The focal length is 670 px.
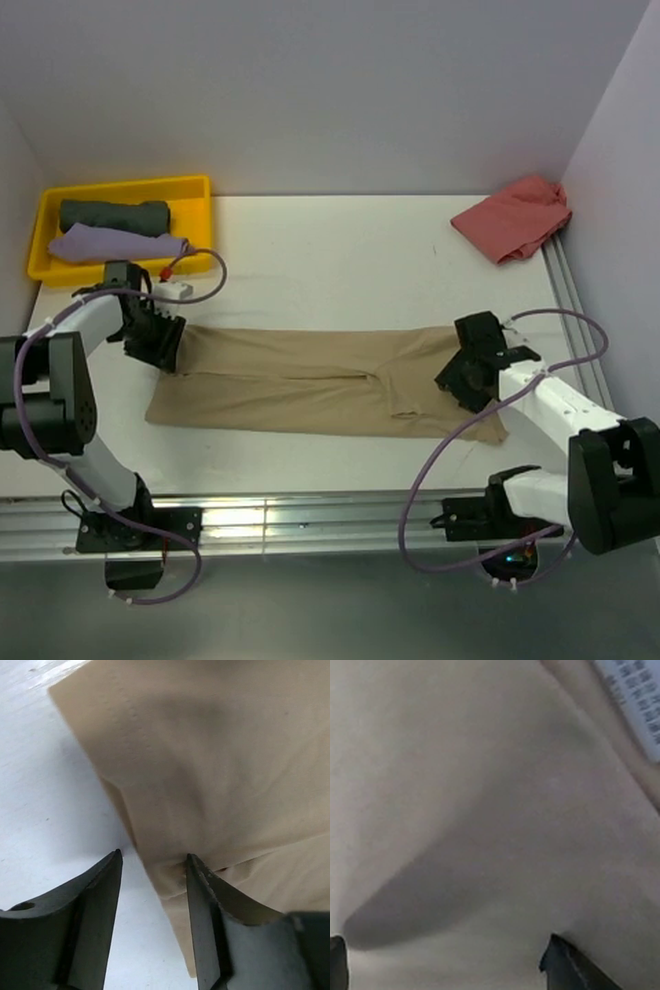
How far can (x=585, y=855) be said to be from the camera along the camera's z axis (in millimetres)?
137

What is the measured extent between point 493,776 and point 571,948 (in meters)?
0.038

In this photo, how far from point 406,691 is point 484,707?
16 mm

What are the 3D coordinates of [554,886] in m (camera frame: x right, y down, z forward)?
(0.012, 0.013, 0.141)

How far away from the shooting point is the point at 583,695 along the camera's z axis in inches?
4.90

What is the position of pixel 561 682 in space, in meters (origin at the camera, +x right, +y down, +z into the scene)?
(0.012, -0.026, 0.124)

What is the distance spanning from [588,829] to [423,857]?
3.6 centimetres

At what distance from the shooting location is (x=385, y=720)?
0.134 m

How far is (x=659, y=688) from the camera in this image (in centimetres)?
12.1

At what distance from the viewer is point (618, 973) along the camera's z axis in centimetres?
14.8

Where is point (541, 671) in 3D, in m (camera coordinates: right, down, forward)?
(0.008, -0.028, 0.124)

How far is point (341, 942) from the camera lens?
0.142m

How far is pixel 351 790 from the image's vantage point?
141 mm

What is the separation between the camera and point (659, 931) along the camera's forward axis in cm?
14.1

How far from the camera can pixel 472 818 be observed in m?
0.138
